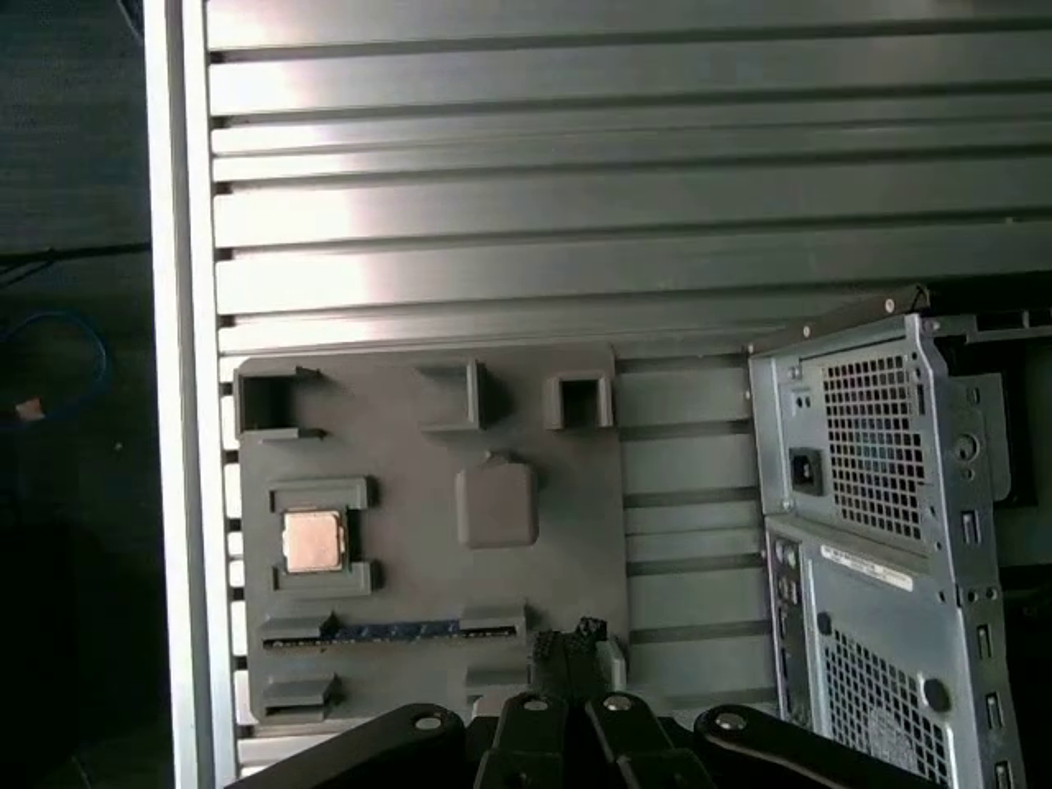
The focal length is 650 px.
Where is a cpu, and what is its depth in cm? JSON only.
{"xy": [311, 539], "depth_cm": 36.0}
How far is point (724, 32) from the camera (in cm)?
39.4
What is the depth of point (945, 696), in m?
0.223
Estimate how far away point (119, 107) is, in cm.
125.1
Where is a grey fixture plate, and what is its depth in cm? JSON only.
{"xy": [543, 576], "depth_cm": 37.5}
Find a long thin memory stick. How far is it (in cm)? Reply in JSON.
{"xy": [393, 628], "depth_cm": 36.7}
